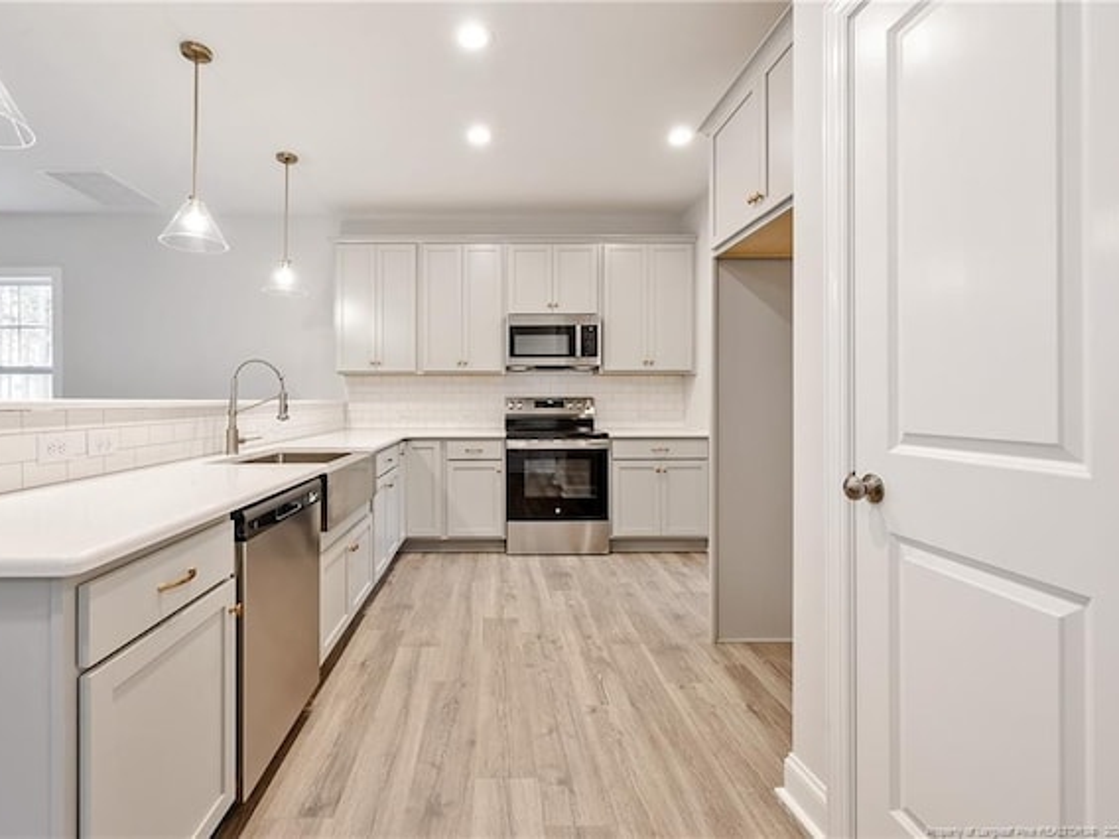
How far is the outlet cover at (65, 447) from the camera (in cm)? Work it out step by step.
Edge pixels: (37, 449), (86, 443)
Real size ≈ 15.2 cm
Size in pixels = √((86 − 37)² + (449 − 443)²) = 49 px
Focal length ≈ 590 px
Depth = focal length × real size / size in pixels = 590 × 15.2 / 49 = 183.0 cm
